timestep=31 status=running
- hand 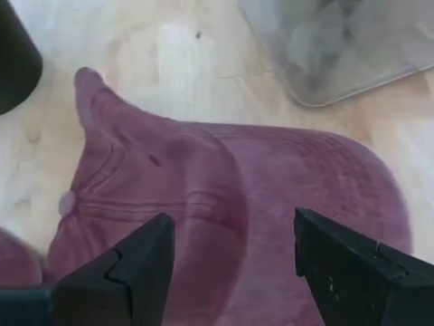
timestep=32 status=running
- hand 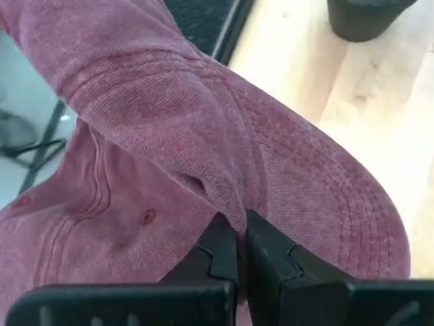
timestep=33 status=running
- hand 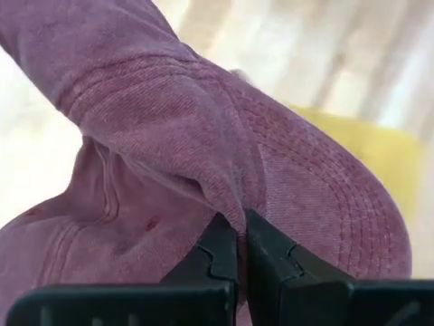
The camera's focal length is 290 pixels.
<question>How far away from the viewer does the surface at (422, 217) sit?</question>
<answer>31.5 cm.</answer>
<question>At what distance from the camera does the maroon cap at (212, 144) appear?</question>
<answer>11.2 cm.</answer>
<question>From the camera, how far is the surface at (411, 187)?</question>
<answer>32.0 cm.</answer>
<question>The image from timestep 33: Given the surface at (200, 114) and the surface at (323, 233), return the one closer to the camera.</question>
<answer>The surface at (200, 114).</answer>
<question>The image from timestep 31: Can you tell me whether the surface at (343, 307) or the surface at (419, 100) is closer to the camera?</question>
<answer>The surface at (343, 307).</answer>
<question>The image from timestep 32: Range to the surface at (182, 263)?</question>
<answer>6.5 cm.</answer>
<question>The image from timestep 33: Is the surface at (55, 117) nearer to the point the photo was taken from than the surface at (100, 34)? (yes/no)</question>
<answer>No.</answer>
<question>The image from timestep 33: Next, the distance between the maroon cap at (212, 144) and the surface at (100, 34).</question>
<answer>7.0 cm.</answer>
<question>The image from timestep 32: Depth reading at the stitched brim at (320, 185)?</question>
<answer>14.3 cm.</answer>
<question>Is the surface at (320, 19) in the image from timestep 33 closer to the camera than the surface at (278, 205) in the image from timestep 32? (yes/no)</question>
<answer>No.</answer>
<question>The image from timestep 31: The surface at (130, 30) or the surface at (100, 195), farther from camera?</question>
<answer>The surface at (130, 30).</answer>
